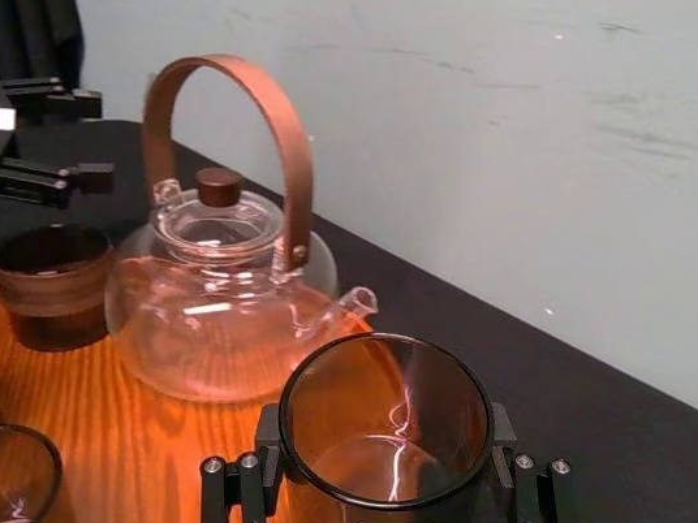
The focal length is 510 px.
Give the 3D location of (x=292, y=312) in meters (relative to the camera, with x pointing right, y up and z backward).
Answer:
(-0.031, -0.029, -0.285)

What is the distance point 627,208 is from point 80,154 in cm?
62.9

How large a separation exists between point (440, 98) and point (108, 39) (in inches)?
25.23

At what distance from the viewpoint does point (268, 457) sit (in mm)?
156

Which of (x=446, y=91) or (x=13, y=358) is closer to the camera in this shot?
(x=13, y=358)

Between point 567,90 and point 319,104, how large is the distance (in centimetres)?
25.5

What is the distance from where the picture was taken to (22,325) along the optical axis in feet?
1.049

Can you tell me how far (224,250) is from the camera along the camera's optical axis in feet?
0.919

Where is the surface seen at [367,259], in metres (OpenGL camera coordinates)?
(0.018, 0.002, -0.484)

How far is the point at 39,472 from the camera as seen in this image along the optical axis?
8.25 inches

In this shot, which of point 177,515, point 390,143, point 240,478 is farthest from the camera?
point 390,143

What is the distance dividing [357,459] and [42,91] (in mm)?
322

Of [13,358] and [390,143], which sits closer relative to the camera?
[13,358]

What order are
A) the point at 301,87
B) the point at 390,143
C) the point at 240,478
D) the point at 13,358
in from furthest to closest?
the point at 301,87 > the point at 390,143 > the point at 13,358 > the point at 240,478

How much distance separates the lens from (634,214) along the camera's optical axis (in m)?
0.338

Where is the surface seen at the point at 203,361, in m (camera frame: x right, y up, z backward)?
(-0.079, -0.054, -0.279)

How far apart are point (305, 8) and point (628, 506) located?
1.586 feet

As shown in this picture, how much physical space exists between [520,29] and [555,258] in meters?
0.169

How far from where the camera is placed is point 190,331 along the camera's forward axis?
27.6 centimetres

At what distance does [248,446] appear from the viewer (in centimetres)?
27.7

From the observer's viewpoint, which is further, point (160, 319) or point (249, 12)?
point (249, 12)

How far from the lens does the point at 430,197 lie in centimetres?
45.6

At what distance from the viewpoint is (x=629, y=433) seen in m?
0.311
